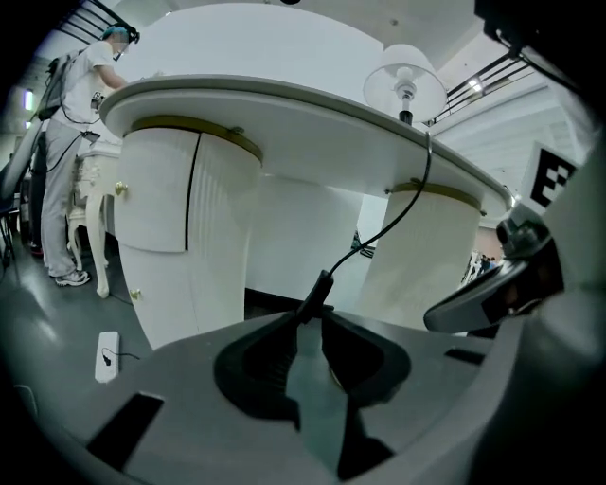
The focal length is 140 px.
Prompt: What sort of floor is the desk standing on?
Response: A smooth grey floor

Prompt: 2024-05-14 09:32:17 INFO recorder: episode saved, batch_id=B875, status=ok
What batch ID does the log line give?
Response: B875

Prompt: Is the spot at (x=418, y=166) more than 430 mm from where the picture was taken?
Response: No

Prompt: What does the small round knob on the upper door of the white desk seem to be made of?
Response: It seems to be made of shiny, gold-coloured metal.

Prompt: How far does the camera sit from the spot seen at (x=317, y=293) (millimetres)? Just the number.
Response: 102

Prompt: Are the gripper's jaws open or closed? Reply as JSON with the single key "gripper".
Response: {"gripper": "closed"}

